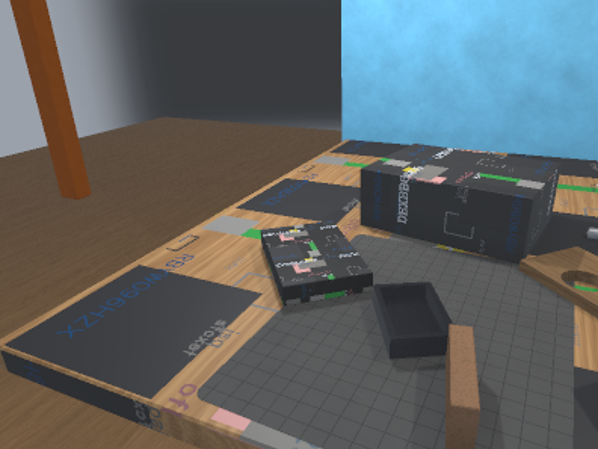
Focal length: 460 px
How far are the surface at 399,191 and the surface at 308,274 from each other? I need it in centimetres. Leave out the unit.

19.1

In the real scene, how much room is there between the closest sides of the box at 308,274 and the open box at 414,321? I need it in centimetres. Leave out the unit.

1.9

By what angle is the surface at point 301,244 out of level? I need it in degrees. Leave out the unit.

0

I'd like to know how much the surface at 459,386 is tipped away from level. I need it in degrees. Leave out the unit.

1

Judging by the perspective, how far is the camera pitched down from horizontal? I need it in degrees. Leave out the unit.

23

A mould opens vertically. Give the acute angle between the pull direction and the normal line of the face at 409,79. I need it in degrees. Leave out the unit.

90

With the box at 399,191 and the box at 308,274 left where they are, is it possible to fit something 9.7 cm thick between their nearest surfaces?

no

